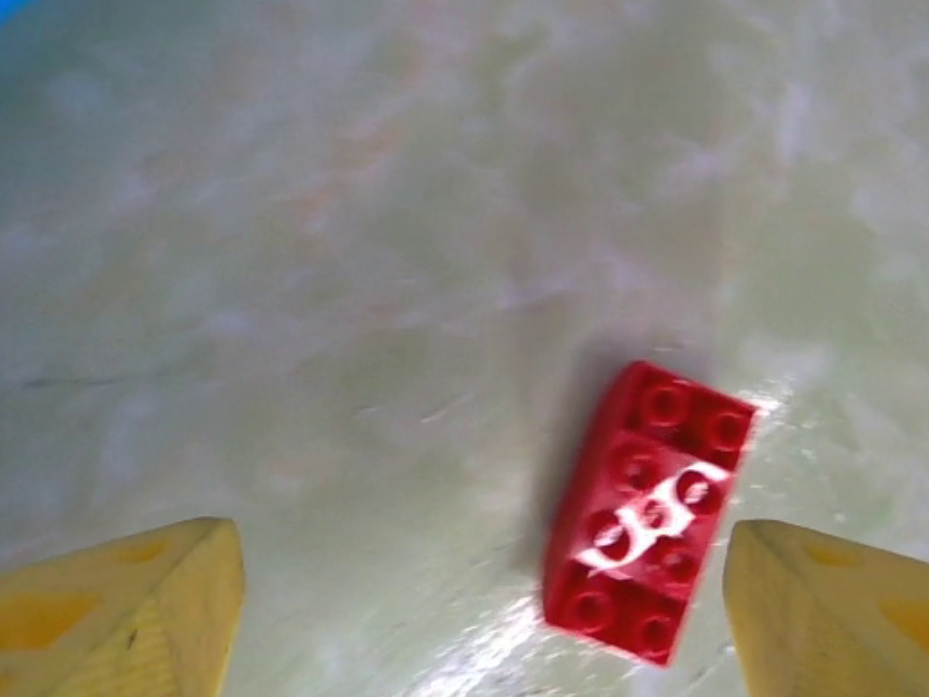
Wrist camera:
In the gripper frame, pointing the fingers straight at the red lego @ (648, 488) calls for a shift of 3.7 cm to the right and 4.5 cm down.
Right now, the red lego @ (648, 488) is 7.6 cm from the gripper tips.
